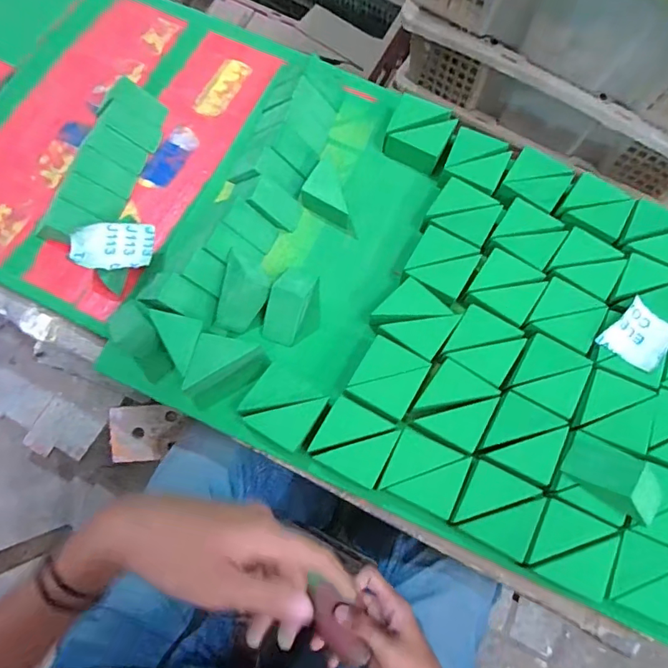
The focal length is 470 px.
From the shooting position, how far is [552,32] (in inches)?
22.70

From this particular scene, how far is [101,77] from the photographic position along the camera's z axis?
1.866ft

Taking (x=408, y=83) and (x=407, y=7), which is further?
(x=408, y=83)

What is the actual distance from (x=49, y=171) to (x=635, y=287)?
0.62 metres

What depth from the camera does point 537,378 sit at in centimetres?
41.6

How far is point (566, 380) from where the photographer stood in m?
0.41

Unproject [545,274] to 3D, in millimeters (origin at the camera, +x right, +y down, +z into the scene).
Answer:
(204, -57, 449)

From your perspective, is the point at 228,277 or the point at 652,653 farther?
the point at 652,653

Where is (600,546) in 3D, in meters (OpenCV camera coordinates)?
(0.214, 0.171, 0.371)

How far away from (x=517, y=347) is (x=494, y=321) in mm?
31

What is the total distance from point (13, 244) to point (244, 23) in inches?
37.42

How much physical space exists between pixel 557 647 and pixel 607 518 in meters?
0.79

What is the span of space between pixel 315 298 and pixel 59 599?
0.31m

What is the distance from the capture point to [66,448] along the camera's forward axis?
788 mm

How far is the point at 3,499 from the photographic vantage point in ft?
3.52

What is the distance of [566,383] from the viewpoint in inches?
16.28

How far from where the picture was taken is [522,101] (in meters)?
0.65

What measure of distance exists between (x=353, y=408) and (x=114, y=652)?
342 millimetres

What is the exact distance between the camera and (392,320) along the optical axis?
1.434 ft

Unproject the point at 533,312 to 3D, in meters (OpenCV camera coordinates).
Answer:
(0.187, -0.020, 0.436)

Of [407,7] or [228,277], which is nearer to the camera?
[228,277]

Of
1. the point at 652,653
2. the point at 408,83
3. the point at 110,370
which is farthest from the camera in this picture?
the point at 652,653

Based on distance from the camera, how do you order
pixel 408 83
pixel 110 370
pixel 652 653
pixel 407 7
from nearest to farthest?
pixel 110 370
pixel 407 7
pixel 408 83
pixel 652 653
